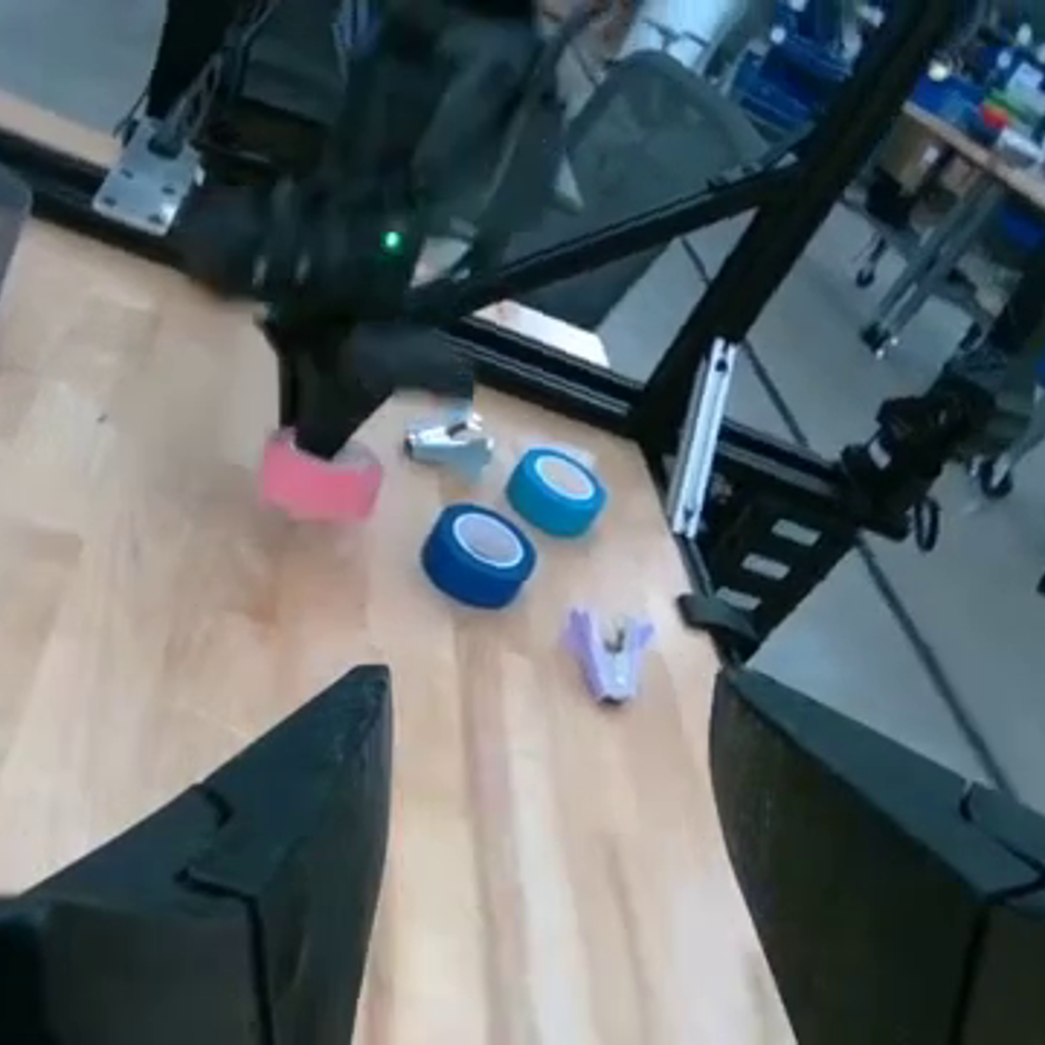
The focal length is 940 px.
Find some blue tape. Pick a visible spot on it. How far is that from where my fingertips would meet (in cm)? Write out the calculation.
Where the fingertips would meet: at (544, 696), depth ≈ 11.0 cm
Blue tape: at (480, 550), depth ≈ 51.2 cm
Forward = object depth − fingertip depth = 51.2 − 11.0 = 40.2 cm
Right of the fingertips ≈ 0.2 cm
Down from the fingertips ≈ -1.0 cm
Distance = √(forward² + right² + down²) = √(40.2² + 0.2² + (-1.0)²) = 40.2 cm
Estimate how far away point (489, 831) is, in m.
0.41
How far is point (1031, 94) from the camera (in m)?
4.43
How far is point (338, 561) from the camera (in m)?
0.49
